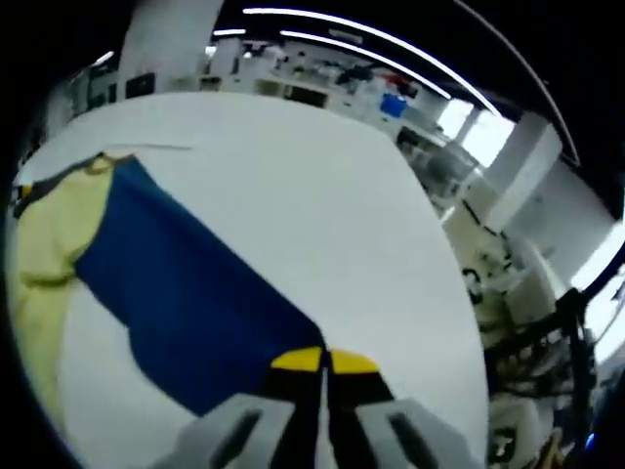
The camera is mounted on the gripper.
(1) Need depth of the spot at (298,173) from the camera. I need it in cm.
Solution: 27.8cm.
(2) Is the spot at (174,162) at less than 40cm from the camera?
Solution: Yes.
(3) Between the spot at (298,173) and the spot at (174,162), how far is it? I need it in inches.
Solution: 7.5in.
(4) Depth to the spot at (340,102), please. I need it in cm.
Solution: 163.6cm.
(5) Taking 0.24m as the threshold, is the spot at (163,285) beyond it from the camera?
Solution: No.
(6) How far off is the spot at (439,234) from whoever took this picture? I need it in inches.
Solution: 11.7in.
